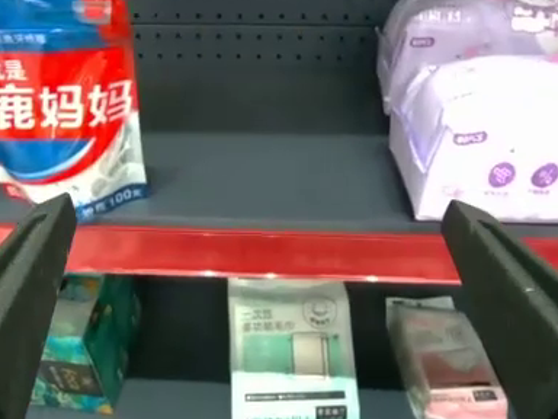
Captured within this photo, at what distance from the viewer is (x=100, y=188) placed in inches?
14.13

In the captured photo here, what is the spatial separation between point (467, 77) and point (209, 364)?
1.722 feet

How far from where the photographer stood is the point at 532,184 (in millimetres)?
364

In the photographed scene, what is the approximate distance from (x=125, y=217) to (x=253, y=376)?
34.7 cm

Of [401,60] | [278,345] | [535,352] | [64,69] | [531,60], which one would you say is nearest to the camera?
[535,352]

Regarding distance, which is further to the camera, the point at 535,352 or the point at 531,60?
the point at 531,60

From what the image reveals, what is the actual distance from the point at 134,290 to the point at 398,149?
1.503 feet

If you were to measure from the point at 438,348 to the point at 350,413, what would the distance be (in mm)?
179

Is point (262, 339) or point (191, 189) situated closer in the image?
point (191, 189)

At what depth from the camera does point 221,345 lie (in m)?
0.723

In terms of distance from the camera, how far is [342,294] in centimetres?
68.7

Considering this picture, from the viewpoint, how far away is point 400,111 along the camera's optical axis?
0.402 m

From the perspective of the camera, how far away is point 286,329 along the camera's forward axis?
0.653 m

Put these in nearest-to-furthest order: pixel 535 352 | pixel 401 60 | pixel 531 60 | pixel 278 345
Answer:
1. pixel 535 352
2. pixel 531 60
3. pixel 401 60
4. pixel 278 345

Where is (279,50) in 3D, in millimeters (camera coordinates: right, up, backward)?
(-1, 189, -584)

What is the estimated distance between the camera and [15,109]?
31.7 cm

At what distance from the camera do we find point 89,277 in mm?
574

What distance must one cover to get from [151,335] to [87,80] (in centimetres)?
50.4

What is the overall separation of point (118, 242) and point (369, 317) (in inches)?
20.88

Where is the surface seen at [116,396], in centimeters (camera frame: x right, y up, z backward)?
(-22.6, -26.1, -63.4)

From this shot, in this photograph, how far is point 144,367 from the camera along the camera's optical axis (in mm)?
680

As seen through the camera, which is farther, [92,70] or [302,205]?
[302,205]

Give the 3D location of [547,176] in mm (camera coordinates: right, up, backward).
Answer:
(187, 22, -361)
